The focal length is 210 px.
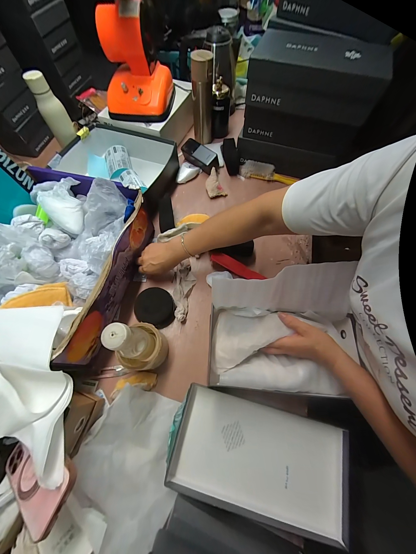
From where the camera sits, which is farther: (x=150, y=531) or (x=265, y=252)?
(x=265, y=252)

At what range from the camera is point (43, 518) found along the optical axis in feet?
0.839

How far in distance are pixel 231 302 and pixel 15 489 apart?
42.5 centimetres

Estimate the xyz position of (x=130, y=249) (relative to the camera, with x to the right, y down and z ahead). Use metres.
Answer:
(-0.182, -0.064, 0.490)

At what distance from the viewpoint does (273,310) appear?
0.430m

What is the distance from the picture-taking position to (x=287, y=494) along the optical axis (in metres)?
0.372

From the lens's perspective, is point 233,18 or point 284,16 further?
point 233,18

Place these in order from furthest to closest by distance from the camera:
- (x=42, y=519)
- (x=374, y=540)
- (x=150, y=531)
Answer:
(x=374, y=540) > (x=150, y=531) > (x=42, y=519)

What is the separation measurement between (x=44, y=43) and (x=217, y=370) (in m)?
1.012

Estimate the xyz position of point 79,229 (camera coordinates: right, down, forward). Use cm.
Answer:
(-30.3, -11.2, 49.4)

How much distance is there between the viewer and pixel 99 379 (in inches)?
17.78

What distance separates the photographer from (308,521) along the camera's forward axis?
351 mm

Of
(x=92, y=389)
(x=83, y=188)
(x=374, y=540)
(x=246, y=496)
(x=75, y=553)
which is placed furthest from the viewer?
(x=374, y=540)

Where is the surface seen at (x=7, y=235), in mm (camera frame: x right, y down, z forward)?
(-426, -88, 443)

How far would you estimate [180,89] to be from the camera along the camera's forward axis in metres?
0.734

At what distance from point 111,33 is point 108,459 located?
0.977 m

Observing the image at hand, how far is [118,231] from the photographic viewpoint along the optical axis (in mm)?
481

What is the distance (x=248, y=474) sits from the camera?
38.5cm

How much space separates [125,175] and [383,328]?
0.704 meters

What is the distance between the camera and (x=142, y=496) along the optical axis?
358 millimetres

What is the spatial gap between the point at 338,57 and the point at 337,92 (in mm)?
77

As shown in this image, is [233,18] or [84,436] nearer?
[84,436]

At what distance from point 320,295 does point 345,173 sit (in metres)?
0.220
